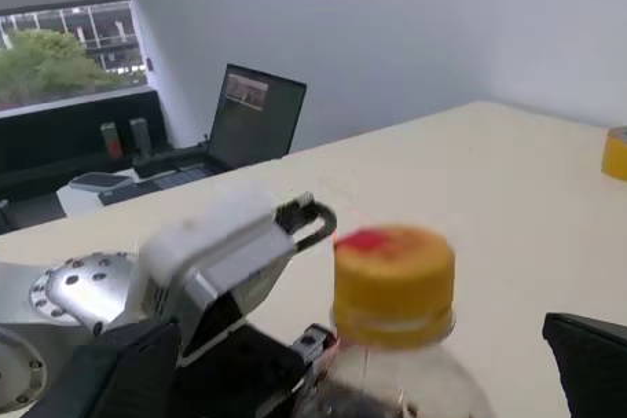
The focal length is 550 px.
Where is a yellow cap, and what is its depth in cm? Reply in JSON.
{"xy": [395, 271], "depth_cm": 12.1}
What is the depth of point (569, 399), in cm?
9.5
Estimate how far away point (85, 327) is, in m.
0.222
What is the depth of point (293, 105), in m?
0.887
